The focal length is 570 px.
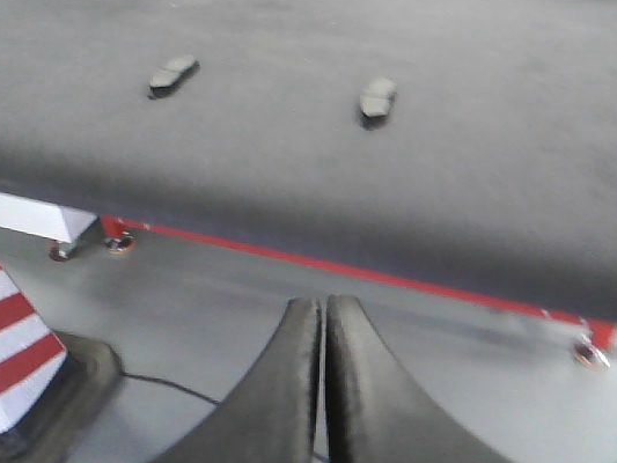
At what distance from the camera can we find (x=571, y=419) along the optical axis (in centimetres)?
128.1

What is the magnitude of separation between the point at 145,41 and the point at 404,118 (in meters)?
0.427

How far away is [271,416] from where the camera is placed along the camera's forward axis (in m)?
0.076

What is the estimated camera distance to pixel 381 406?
0.257 ft

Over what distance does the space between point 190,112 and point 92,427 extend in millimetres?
875

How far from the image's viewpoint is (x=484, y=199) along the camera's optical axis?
55.6 centimetres

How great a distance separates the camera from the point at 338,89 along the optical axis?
2.388 feet

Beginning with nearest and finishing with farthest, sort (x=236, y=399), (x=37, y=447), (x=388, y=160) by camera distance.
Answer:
1. (x=236, y=399)
2. (x=388, y=160)
3. (x=37, y=447)

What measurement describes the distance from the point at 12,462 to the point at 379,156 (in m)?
0.982

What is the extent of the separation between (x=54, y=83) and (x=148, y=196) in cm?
26.1

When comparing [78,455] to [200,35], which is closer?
[200,35]

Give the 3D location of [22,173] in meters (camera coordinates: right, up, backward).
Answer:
(-0.318, 0.066, -0.649)

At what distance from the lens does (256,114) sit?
684mm

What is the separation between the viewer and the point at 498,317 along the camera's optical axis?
4.931 ft

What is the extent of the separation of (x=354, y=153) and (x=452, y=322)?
0.989 meters

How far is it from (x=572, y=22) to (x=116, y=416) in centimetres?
118.9

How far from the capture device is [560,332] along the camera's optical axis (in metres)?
1.461

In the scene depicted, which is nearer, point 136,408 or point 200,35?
point 200,35

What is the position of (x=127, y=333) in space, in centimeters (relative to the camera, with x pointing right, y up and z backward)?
(-45.3, -25.6, -147.8)

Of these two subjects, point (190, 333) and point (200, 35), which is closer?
point (200, 35)

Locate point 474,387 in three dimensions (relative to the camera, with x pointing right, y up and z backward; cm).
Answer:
(38.2, -35.9, -134.7)

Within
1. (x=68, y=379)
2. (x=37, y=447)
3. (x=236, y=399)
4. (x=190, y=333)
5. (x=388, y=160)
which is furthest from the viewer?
(x=190, y=333)

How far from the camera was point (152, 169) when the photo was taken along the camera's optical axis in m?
0.608
